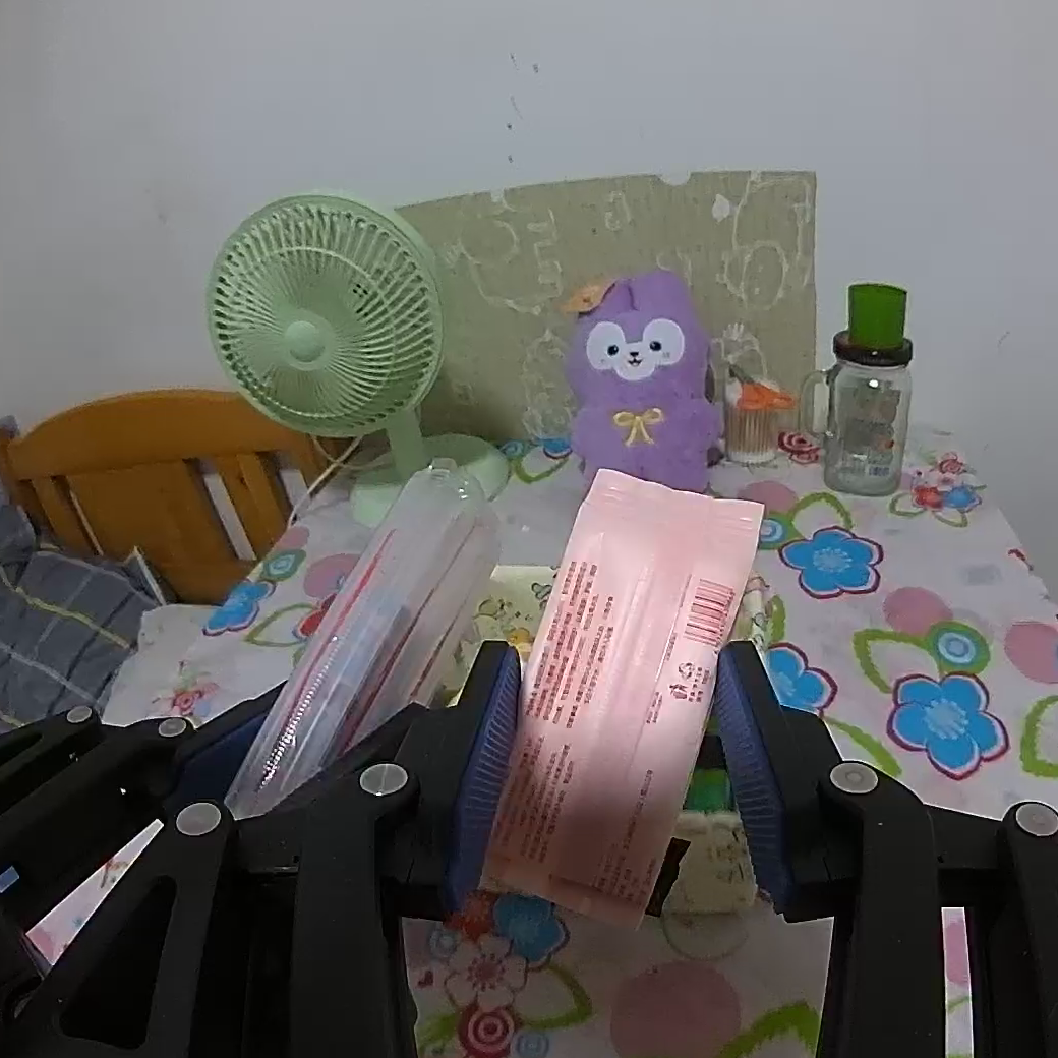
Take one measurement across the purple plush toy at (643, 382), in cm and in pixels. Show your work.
Actual span: about 12.3 cm
Opposite edges: (572, 387), (704, 379)
Span in the image = sqrt((704 - 572)^2 + (387 - 379)^2) = 132 px
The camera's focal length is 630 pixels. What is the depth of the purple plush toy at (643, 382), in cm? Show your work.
Distance from the camera = focal length * actual span / span in the image = 630 * 12.3 / 132 = 58.7 cm
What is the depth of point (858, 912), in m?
0.053
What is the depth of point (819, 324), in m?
0.612
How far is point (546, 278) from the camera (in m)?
0.623
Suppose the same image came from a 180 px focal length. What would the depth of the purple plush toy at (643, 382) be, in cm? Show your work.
Distance from the camera = focal length * actual span / span in the image = 180 * 12.3 / 132 = 16.8 cm
